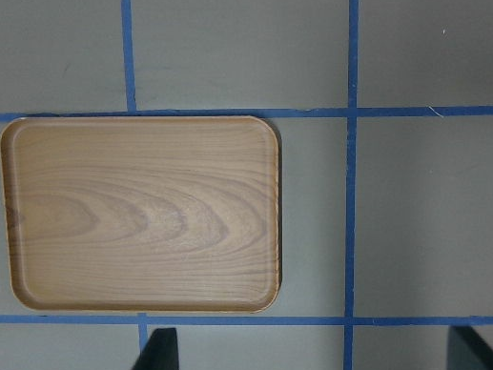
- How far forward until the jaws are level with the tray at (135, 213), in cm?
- 34.3 cm
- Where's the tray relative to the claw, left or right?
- left
